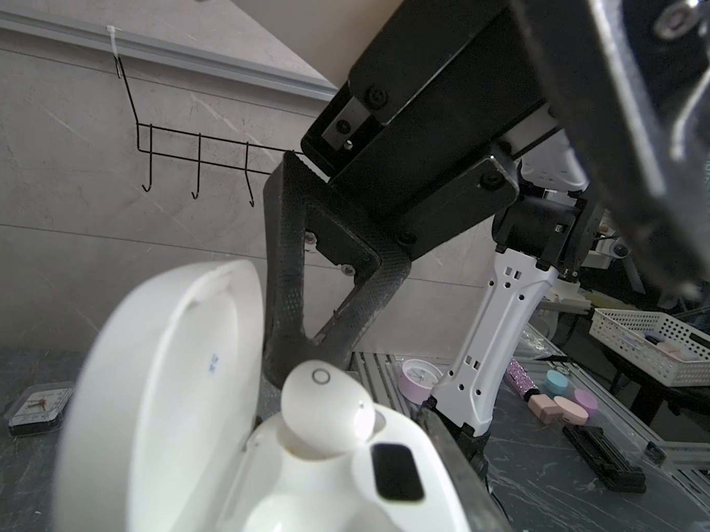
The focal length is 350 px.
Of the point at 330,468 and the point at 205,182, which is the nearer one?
the point at 330,468

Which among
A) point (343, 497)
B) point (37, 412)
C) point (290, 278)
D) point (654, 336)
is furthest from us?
point (654, 336)

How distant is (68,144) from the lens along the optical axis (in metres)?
0.523

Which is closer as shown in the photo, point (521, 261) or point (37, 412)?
point (521, 261)

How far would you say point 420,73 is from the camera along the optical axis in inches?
3.95

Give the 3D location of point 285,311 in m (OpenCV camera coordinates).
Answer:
(-0.019, 0.011, 0.096)

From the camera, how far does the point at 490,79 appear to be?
10.4 centimetres

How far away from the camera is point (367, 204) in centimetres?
14.4

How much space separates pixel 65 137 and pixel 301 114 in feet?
1.224

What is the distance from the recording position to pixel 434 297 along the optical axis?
2.463 feet

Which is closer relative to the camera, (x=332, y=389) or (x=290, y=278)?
(x=332, y=389)

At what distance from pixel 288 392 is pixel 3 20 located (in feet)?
2.198

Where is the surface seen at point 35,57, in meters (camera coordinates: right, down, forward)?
(-0.469, -0.285, 0.472)

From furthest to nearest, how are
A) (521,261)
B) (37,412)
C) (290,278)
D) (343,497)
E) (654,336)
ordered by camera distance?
1. (654,336)
2. (37,412)
3. (521,261)
4. (290,278)
5. (343,497)

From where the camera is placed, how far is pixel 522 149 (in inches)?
4.68

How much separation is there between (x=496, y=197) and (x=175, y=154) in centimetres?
57.4

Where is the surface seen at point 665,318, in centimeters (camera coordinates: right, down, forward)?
(109.2, 16.9, 127.0)

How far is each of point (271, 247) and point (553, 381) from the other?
0.843 meters

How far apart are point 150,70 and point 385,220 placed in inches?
21.77

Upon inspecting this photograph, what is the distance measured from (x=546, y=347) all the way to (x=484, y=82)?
3.285 ft

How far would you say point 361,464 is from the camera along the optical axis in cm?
7.0

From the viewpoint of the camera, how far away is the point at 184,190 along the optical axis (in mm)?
577

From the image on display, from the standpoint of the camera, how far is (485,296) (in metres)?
0.408
